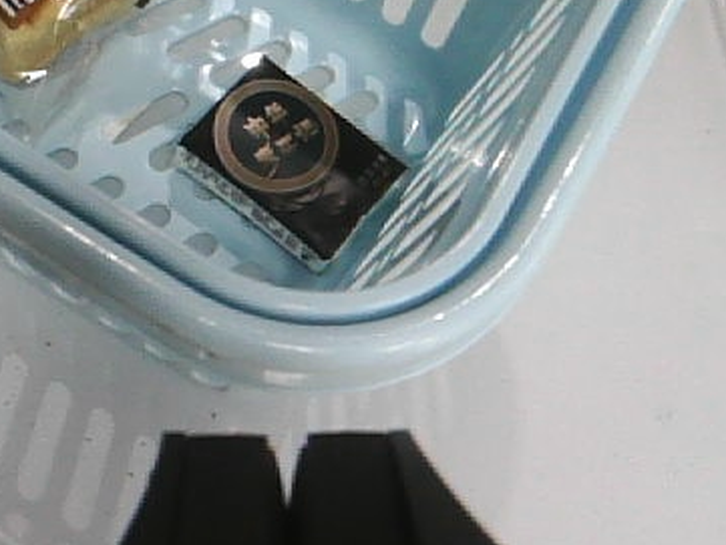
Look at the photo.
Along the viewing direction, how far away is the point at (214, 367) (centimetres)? 19.9
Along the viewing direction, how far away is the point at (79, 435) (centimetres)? 35.7
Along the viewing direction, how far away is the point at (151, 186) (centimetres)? 38.6
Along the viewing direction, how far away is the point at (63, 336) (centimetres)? 36.7
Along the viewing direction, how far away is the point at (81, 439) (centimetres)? 35.6
